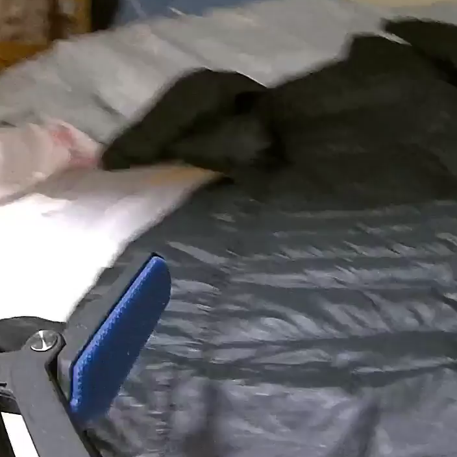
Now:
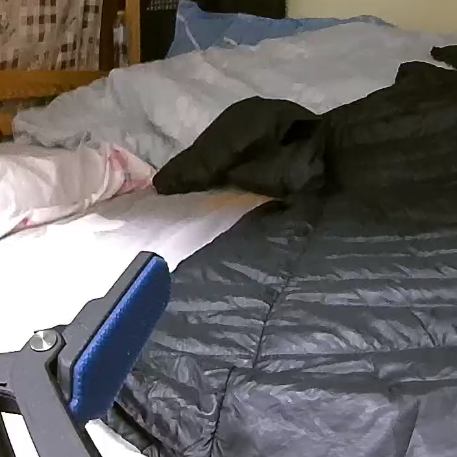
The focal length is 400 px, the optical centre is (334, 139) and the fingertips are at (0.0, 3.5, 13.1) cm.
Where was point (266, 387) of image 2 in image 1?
[216, 382]
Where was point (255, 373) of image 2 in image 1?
[204, 366]
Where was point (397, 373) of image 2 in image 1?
[354, 363]
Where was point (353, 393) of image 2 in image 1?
[309, 387]
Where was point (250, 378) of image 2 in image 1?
[200, 372]
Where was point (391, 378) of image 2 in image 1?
[348, 368]
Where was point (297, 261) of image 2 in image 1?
[244, 240]
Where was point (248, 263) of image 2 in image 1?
[193, 243]
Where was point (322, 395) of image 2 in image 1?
[276, 389]
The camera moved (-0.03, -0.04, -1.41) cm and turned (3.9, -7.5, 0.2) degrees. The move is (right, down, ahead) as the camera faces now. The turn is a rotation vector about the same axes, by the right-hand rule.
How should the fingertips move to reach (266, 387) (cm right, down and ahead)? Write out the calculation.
In image 1: (216, 382)
Lens distortion: large, but it has little effect on this depth
With the camera's turn undone = (216, 382) rotated by (-3.9, 7.5, -0.2) degrees = (268, 413)
Shift in y = 413 - 387 = 26 px
Pixels from centre = 413 - 139 = 274 px
Depth = (focal length * move down - pixels from centre * move ahead) / shift = (400 * (-0.04) - 274 * (-1.41)) / 26 = (-16 - (-386.34)) / 26 = 370.34 / 26 = 14.2 cm
Right of the camera ≈ -2.9 cm
Down from the camera ≈ 10.3 cm
From the fingertips = (right, down, depth) - fingertips = (-2.9, 10.3, 14.2) - (0.0, 3.5, 13.1) = (-2.9, 6.8, 1.1) cm
Between the fingers? no
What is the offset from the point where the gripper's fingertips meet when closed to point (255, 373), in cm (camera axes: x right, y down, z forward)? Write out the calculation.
In image 1: (204, 366)
Lens distortion: large, but it has little effect on this depth
With the camera's turn undone = (204, 366) rotated by (-3.9, 7.5, -0.2) degrees = (257, 395)
Shift in y = 395 - 373 = 22 px
Pixels from centre = 395 - 139 = 256 px
Depth = (focal length * move down - pixels from centre * move ahead) / shift = (400 * (-0.04) - 256 * (-1.41)) / 22 = (-16 - (-360.96)) / 22 = 344.96 / 22 = 15.7 cm
Right of the camera ≈ -3.6 cm
Down from the camera ≈ 10.7 cm
From the fingertips = (right, down, depth) - fingertips = (-3.6, 10.7, 15.7) - (0.0, 3.5, 13.1) = (-3.6, 7.2, 2.6) cm
Between the fingers? no
